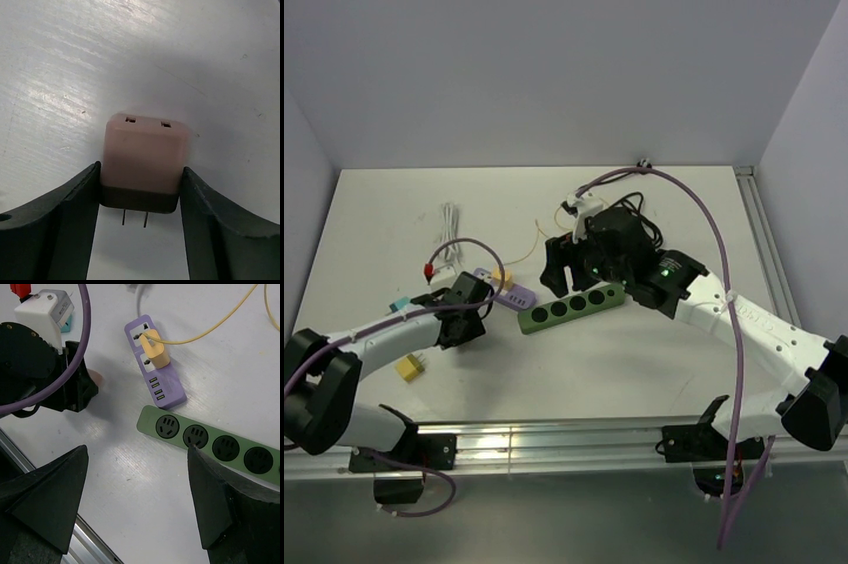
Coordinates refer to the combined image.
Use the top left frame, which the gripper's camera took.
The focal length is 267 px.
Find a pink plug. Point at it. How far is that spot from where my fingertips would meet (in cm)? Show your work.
Where the fingertips would meet: pixel (140, 171), depth: about 14.9 cm
Pink plug: pixel (146, 153), depth: about 12.8 cm
Ahead = object depth - fingertip depth = 12.8 - 14.9 = -2.1 cm
Right of the fingertips: about 0.4 cm
Down from the fingertips: about -1.1 cm
Straight-line distance = sqrt(ahead^2 + right^2 + down^2) = sqrt((-2.1)^2 + 0.4^2 + (-1.1)^2) = 2.4 cm
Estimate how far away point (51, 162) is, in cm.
15.5
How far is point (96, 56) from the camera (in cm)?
13.7
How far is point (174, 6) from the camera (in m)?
0.130
